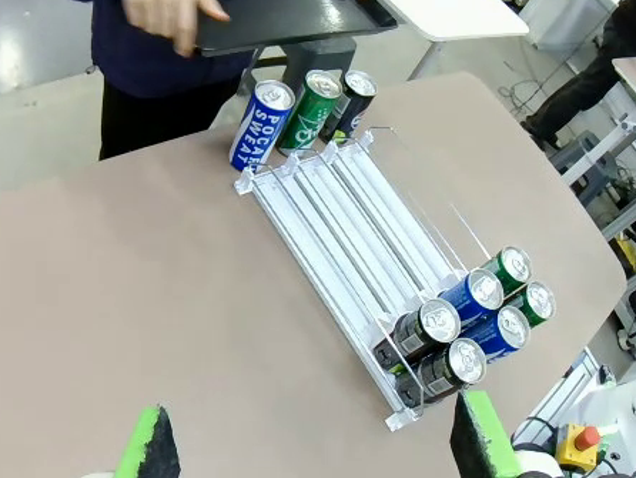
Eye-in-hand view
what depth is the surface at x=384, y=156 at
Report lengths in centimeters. 83.1
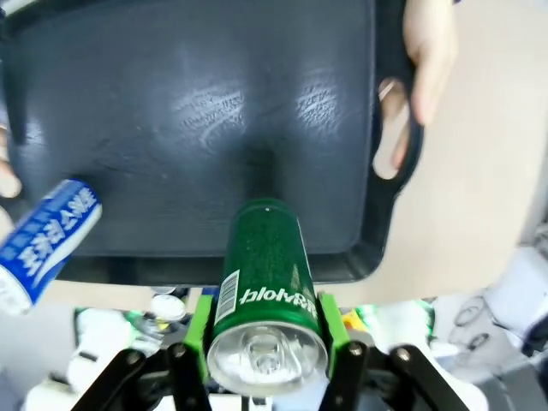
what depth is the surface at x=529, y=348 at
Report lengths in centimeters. 136.8
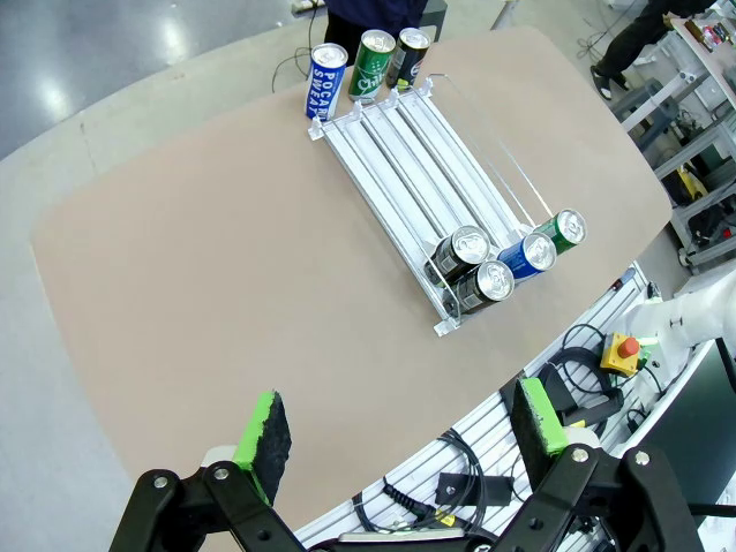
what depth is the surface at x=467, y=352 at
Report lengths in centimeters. 59.9
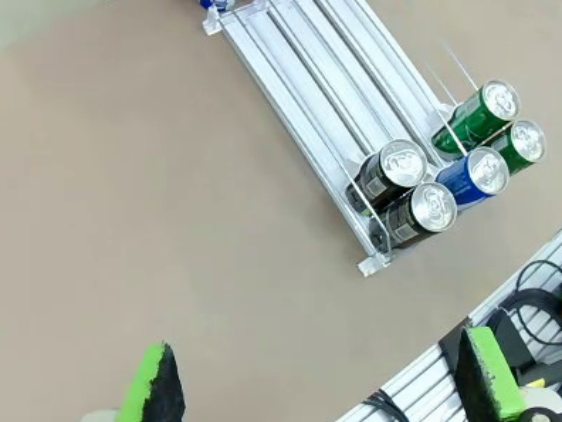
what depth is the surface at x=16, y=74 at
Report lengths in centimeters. 56.4
